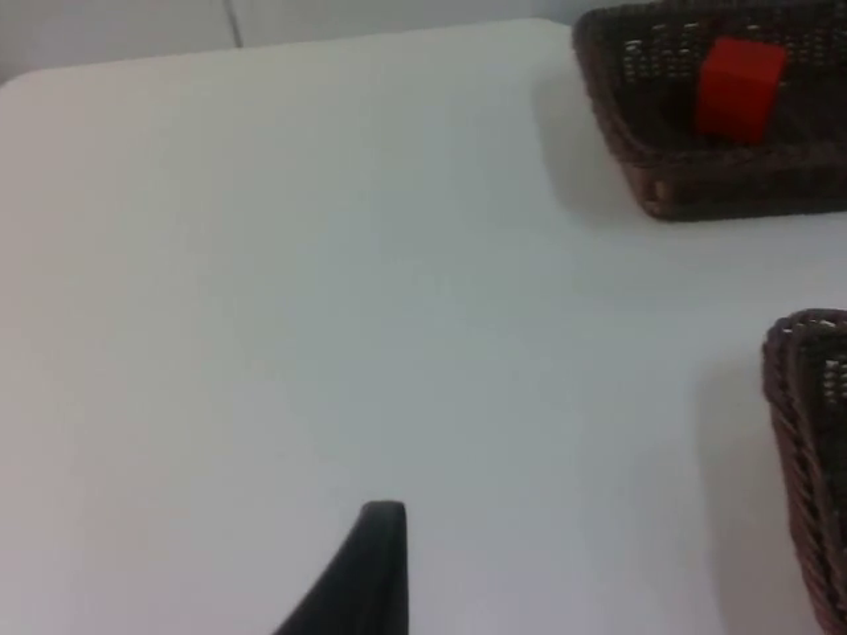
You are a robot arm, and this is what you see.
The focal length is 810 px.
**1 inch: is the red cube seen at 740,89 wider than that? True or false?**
True.

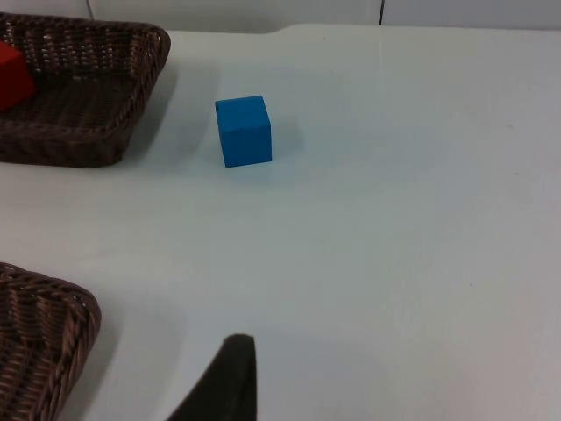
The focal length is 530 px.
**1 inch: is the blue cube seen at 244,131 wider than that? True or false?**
True.

